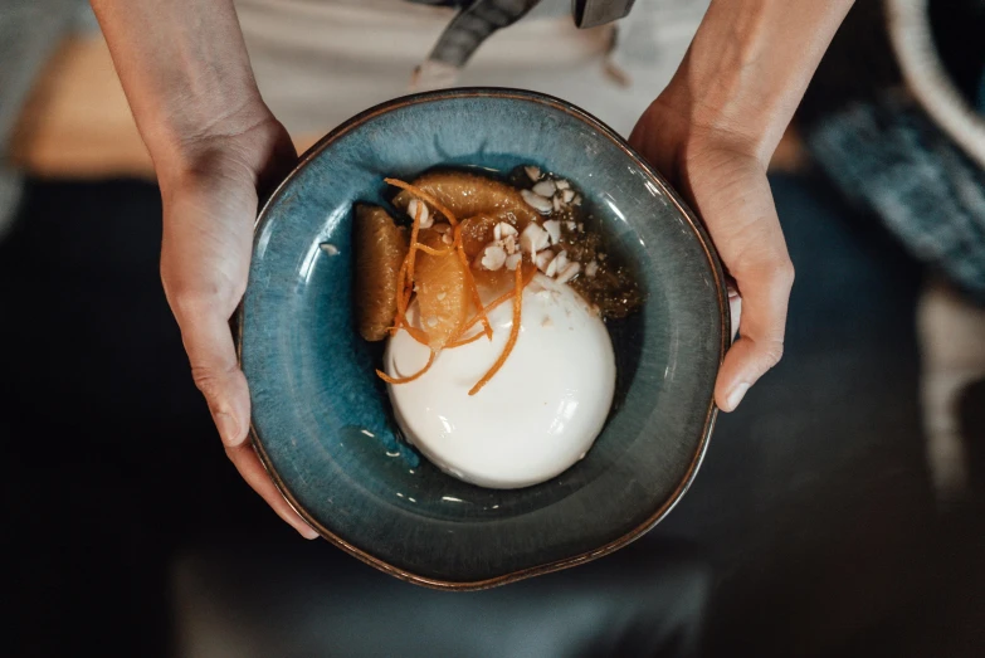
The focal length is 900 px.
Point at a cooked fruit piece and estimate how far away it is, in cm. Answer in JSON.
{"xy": [472, 196], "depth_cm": 36.8}
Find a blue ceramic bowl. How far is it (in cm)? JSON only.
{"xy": [352, 403], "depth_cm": 37.1}
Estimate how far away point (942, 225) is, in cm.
49.1
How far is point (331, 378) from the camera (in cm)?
36.5
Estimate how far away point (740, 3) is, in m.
0.39
